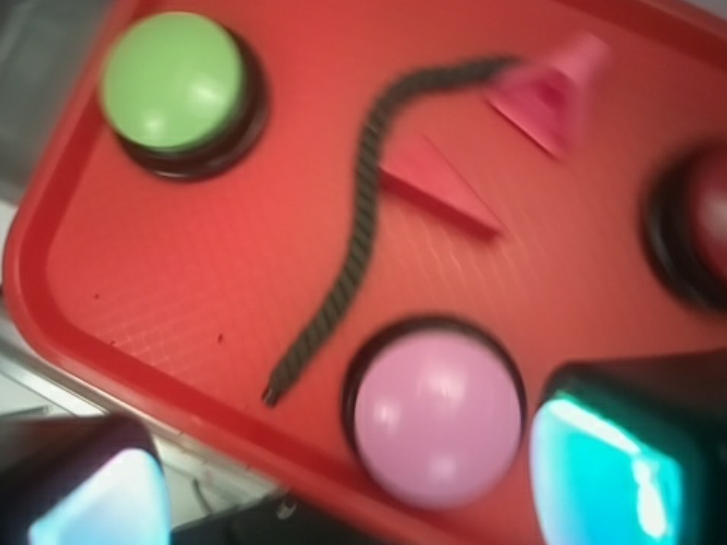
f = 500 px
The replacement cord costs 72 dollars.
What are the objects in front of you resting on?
A red plastic tray
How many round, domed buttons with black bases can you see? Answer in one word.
Three
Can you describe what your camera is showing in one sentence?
A red tray holds green, pink and red domed buttons, a dark braided cord and a couple of pinkish-red angular pieces, with my gripper's tips at the bottom of the view.
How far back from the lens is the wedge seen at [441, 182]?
about 24.9 centimeters
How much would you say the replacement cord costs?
The replacement cord costs 72 dollars.
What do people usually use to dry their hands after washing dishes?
A kitchen towel
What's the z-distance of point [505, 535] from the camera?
about 23.8 centimeters
